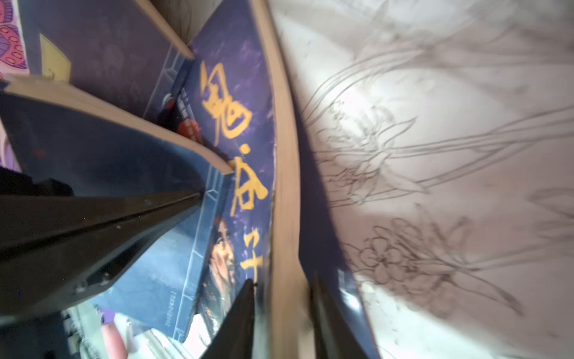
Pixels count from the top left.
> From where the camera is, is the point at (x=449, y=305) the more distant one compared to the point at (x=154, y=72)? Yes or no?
no
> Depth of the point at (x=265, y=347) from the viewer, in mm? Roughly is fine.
78 millimetres
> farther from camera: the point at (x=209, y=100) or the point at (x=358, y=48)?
the point at (x=209, y=100)
